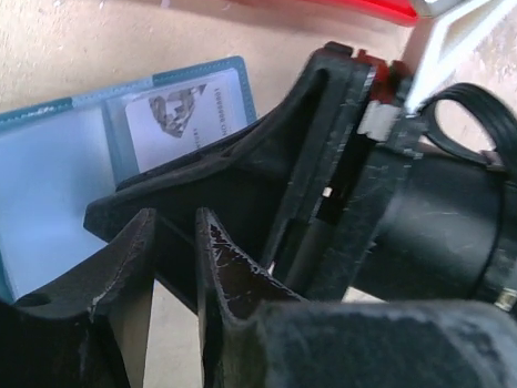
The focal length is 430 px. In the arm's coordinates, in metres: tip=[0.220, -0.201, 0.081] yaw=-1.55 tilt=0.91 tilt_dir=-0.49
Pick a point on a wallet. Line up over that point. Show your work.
Wallet: pixel (20, 173)
Where the gripper would land: (149, 208)
Gap right in the image ≈ -0.039 m
Gap up in the image ≈ 0.011 m
Image right, in the arm's axes = (cos(yaw), sin(yaw)) = (cos(-1.55), sin(-1.55)) = (0.021, -1.000)
Image up, in the arm's axes = (-sin(yaw), cos(yaw)) = (1.000, 0.021)
Move = gap right · image right + gap up · image up = -0.039 · (0.021, -1.000) + 0.011 · (1.000, 0.021) = (0.010, 0.039) m
Goal = tip + move = (0.220, -0.201) + (0.010, 0.039) = (0.230, -0.162) m
Length of the move = √(0.010² + 0.039²) = 0.040 m
Lined up already (within 0.02 m)? 0.040 ≥ 0.02, so no
